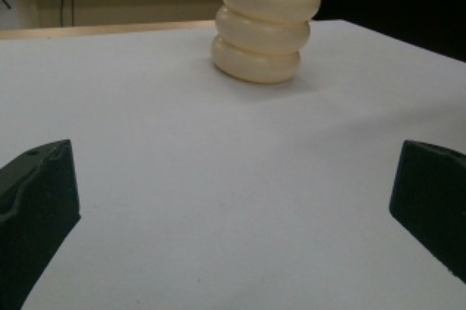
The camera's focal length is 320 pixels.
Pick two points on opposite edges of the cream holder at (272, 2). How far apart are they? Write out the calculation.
Physical span ~ 9.7 cm
Opposite edges: (216, 18), (308, 36)
Apparent span = sqrt((308 - 216)**2 + (36 - 18)**2) = 94 px
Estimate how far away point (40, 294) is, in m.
0.136
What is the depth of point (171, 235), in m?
0.171
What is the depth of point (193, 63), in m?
0.371
